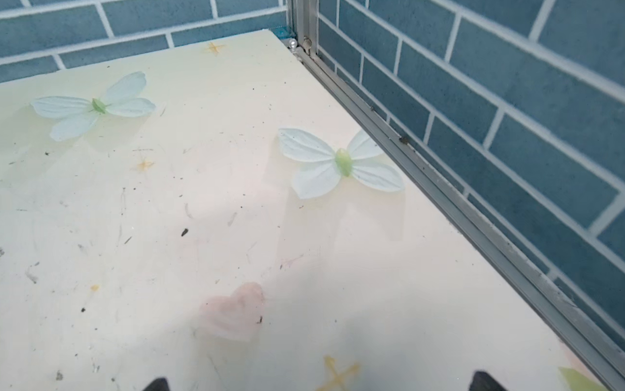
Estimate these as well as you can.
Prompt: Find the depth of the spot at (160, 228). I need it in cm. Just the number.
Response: 22.6

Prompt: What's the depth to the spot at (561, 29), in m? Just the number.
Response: 0.195

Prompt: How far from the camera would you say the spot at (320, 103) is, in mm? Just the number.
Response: 329

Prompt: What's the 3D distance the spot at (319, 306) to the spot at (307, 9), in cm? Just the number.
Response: 40.6

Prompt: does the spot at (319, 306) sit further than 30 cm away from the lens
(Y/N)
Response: N

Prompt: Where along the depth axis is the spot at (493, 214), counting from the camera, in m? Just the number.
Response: 0.286

